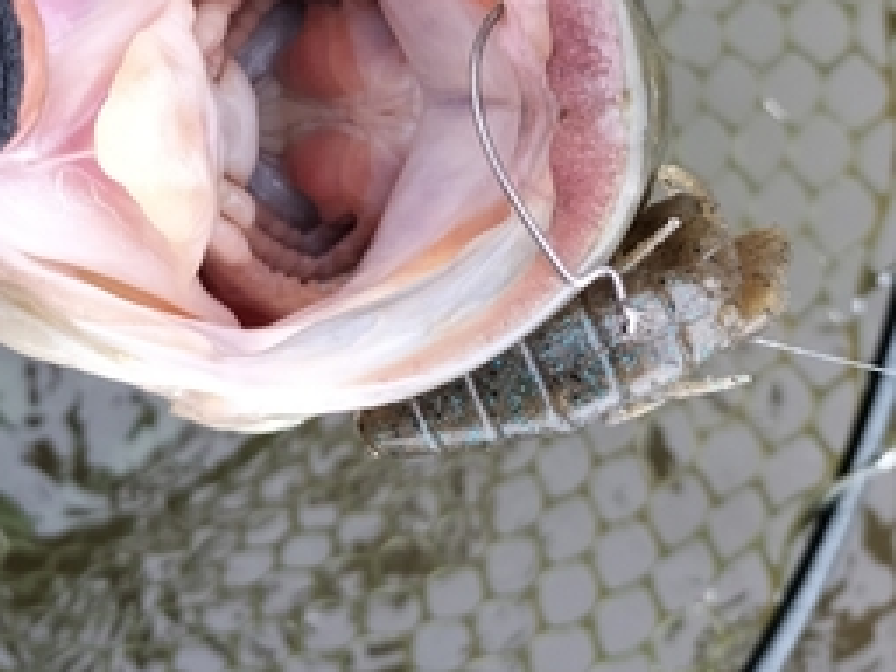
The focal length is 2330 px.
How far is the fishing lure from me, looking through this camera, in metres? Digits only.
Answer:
0.300
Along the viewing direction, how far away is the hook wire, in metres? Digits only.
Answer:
0.279
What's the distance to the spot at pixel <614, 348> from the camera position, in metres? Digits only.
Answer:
0.301
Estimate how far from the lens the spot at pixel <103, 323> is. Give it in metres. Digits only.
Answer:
0.282
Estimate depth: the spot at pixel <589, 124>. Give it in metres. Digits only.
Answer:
0.284
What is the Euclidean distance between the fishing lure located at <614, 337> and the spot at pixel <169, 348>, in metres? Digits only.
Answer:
0.060
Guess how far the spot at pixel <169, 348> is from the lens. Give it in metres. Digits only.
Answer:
0.282
